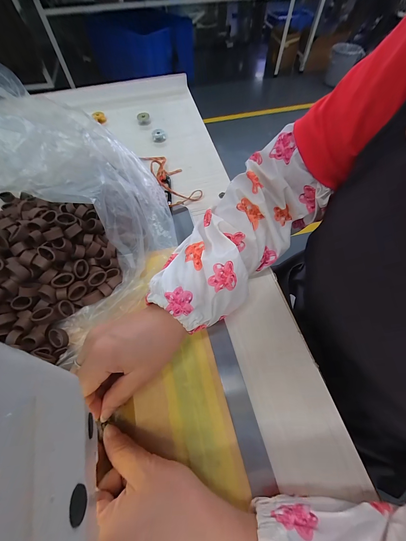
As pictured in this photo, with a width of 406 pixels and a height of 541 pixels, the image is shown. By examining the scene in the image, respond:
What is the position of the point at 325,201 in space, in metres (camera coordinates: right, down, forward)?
(0.123, -0.069, 0.222)

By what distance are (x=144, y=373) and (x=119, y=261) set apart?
0.449 ft

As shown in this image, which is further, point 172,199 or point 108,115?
point 108,115

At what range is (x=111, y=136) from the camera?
1.025ft

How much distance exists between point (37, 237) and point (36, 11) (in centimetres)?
216.8

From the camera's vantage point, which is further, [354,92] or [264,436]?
[264,436]

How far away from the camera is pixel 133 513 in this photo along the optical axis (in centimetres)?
13.8

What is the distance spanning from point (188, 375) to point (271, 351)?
3.63 inches

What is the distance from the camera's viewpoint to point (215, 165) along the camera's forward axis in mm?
387

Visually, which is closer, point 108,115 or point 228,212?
point 228,212

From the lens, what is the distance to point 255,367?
0.228 metres

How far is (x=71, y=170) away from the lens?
0.800 ft

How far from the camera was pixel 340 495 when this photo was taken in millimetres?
180

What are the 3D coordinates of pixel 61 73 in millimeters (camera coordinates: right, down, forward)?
(-1116, -1556, 1733)

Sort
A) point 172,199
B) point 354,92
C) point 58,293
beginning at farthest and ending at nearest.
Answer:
point 172,199 > point 58,293 > point 354,92

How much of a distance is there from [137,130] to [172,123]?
70mm

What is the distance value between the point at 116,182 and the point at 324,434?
33.2 cm

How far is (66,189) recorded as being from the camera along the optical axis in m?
0.232

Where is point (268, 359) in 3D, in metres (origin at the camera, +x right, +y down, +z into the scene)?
(0.069, 0.094, 0.232)

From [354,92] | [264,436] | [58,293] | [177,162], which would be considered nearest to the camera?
[354,92]

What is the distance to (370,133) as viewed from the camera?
0.164 meters

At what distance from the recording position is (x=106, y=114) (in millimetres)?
437

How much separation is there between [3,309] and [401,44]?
38.4cm
